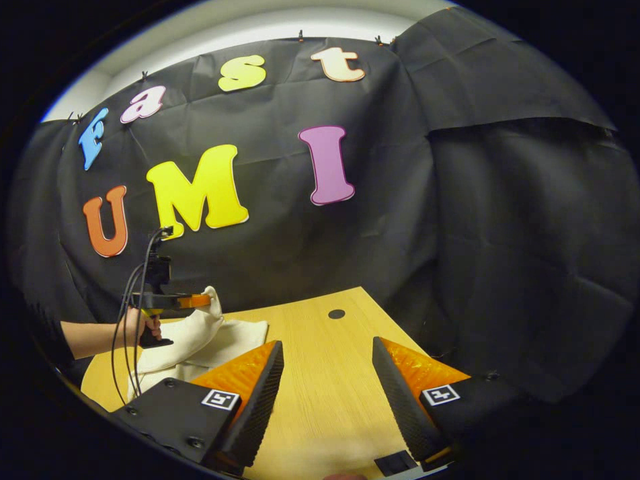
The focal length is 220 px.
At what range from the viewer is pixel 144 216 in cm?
60.7

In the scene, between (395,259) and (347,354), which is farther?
(395,259)

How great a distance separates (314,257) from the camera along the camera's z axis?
0.76 meters

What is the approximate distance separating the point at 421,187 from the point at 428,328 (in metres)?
0.71

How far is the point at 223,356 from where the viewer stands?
17.64 inches

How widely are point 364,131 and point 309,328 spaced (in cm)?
78.2

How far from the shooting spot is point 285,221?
71.2cm

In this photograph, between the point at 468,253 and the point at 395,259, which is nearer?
the point at 468,253

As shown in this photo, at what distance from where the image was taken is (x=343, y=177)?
716 mm

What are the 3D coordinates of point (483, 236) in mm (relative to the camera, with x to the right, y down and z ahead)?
(515, -15, 541)

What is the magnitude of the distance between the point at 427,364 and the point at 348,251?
69.0cm

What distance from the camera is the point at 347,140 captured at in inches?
27.32

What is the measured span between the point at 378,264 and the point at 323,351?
451mm

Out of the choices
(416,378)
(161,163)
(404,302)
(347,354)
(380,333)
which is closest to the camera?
(416,378)

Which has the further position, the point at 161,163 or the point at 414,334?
the point at 414,334

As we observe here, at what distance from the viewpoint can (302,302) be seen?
2.429 ft

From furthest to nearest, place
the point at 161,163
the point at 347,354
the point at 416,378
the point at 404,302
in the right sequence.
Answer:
the point at 404,302 → the point at 161,163 → the point at 347,354 → the point at 416,378

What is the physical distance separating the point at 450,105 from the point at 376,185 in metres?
0.46

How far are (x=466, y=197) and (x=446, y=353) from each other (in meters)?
0.72

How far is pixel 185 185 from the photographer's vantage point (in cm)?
62.4

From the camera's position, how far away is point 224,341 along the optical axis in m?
0.52

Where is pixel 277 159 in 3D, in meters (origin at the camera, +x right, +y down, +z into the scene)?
(-0.145, -0.308, 0.672)

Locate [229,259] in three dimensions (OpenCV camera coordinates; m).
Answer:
(-0.314, 0.076, 0.699)
